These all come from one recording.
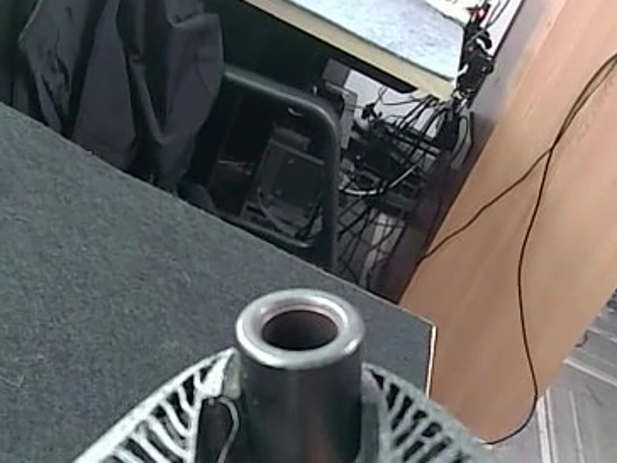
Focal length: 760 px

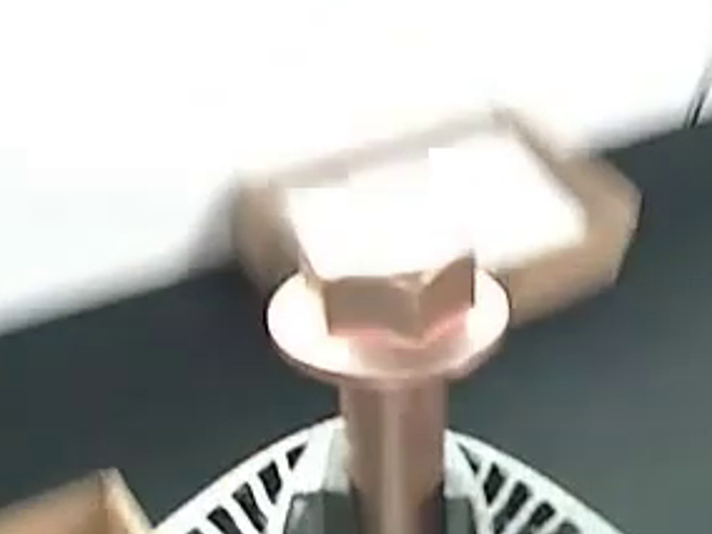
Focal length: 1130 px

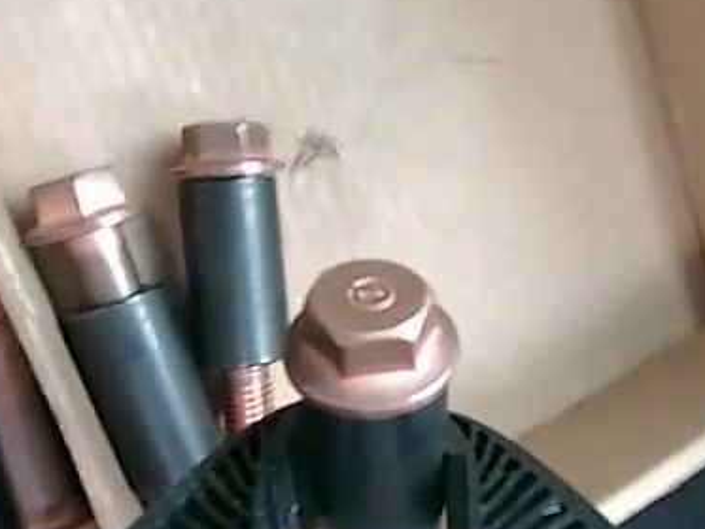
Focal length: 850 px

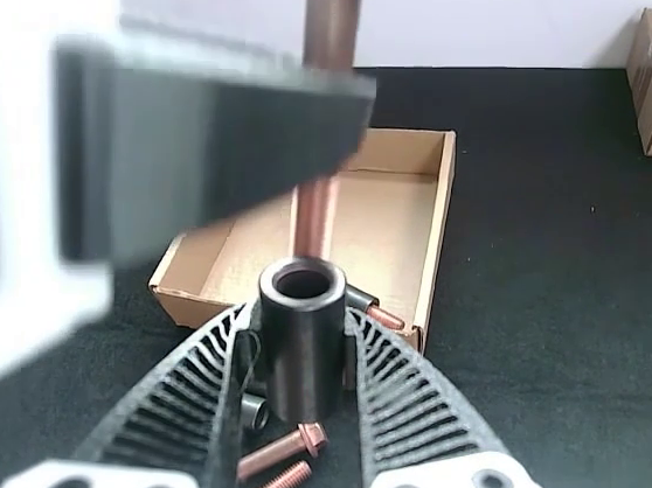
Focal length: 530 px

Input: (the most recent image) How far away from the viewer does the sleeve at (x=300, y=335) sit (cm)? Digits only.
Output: 11.3
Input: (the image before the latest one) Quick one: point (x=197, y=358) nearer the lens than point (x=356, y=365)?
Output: no
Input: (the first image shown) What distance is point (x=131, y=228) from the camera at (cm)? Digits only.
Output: 38.6
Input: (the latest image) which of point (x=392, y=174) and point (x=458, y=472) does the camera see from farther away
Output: point (x=392, y=174)
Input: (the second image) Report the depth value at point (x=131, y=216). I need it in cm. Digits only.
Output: 71.0
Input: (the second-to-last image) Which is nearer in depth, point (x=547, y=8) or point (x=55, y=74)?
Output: point (x=55, y=74)
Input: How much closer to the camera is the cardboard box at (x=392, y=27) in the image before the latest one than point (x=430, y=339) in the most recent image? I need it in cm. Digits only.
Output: 10.6
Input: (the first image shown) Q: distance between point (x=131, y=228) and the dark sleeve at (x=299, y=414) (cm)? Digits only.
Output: 28.7
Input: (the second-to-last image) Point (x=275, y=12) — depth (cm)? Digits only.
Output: 18.4
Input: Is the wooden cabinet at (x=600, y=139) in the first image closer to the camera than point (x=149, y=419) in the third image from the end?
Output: no
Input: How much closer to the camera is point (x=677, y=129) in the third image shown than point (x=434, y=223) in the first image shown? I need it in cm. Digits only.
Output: 139.5
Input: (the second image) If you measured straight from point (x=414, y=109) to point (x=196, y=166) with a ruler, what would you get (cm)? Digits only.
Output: 15.6
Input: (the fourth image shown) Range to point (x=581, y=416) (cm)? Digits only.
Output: 25.7
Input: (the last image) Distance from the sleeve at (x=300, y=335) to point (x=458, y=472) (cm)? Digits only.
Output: 4.5
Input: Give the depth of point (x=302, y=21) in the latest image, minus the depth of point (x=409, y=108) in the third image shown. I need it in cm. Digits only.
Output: 29.6
